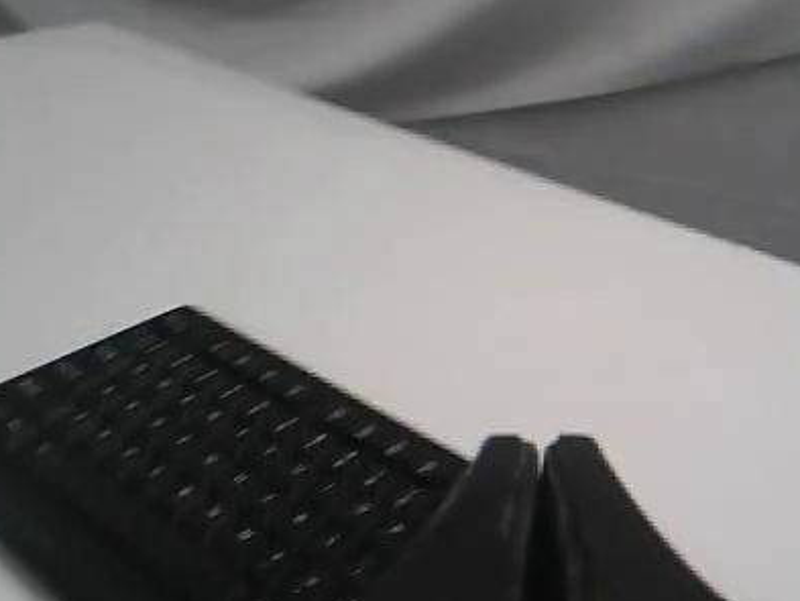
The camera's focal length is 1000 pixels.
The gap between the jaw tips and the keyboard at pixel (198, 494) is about thirty-two centimetres.
